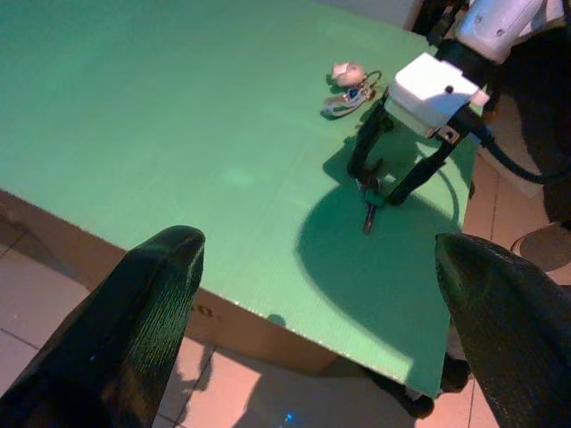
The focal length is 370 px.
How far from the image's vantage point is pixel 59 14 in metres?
0.416

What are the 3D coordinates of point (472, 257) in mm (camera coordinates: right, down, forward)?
(42, 9, 83)

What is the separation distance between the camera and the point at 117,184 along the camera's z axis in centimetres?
29.4

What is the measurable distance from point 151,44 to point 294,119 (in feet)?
0.643

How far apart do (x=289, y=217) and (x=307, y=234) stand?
0.022m

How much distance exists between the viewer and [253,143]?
0.343 metres

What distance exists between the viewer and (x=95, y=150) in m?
0.310

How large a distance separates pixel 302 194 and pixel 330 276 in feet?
0.260

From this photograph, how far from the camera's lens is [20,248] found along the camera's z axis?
77.7 cm

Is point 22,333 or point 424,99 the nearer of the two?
point 424,99

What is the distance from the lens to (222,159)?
32.6 centimetres

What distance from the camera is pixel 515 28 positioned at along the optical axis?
0.776 feet

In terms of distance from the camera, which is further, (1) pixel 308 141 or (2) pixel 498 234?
(2) pixel 498 234

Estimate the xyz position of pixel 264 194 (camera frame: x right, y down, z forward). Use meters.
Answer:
(-0.021, -0.019, 0.310)

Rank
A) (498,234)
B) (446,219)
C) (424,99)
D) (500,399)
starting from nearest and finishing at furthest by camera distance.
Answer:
(500,399) < (424,99) < (446,219) < (498,234)

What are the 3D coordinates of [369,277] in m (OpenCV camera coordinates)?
(0.063, 0.047, 0.281)

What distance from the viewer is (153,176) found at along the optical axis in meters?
0.304

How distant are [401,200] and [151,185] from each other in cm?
21.5

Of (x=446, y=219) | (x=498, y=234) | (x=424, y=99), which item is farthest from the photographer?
(x=498, y=234)

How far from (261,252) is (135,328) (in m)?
0.219

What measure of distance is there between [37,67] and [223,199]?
25.0 centimetres

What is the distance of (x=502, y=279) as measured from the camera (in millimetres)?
72
